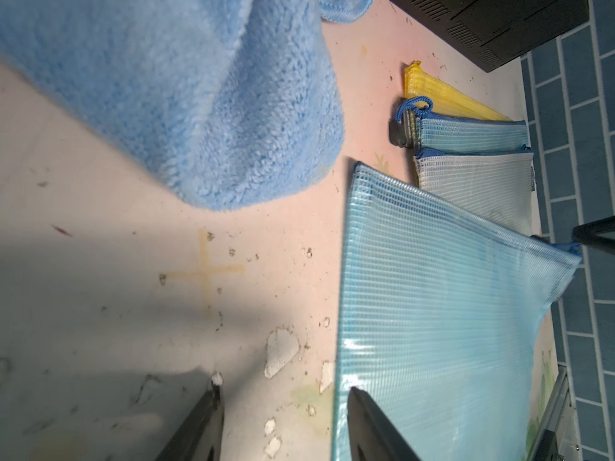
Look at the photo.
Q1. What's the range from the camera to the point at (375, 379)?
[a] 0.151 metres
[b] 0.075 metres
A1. a

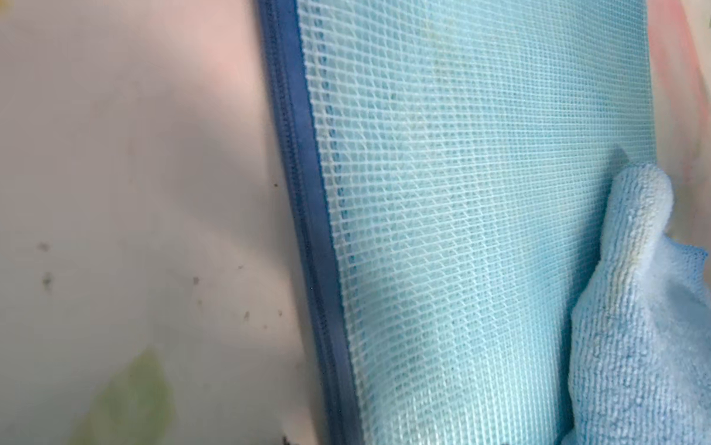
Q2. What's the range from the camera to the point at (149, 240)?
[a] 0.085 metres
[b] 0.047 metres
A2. a

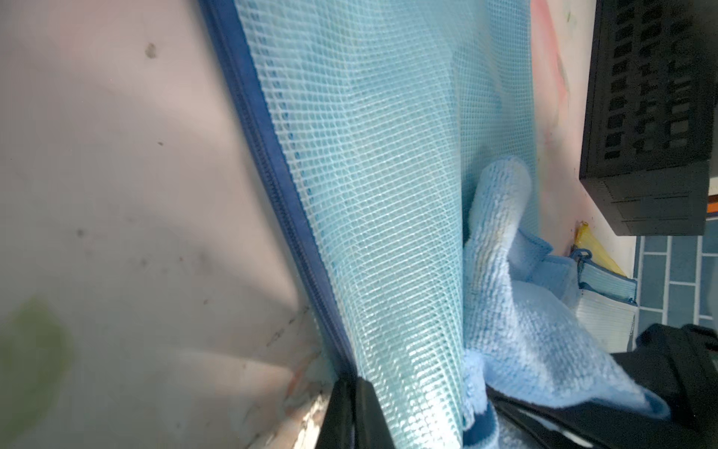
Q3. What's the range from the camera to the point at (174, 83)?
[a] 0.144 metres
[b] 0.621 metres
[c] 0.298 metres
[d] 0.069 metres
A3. d

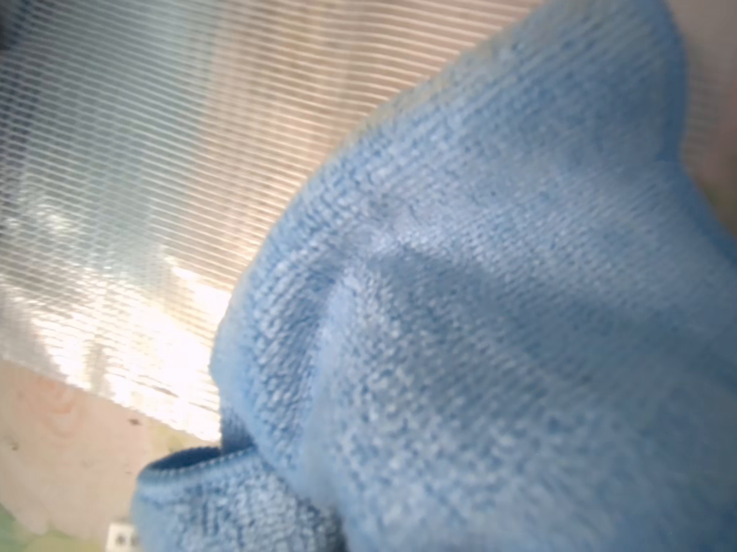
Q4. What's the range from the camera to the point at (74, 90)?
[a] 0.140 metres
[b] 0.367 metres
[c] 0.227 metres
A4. a

